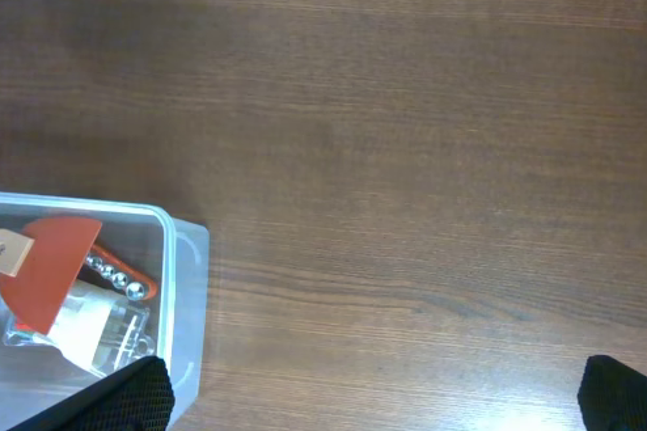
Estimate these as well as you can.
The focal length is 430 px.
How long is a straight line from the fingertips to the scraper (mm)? 381 mm.
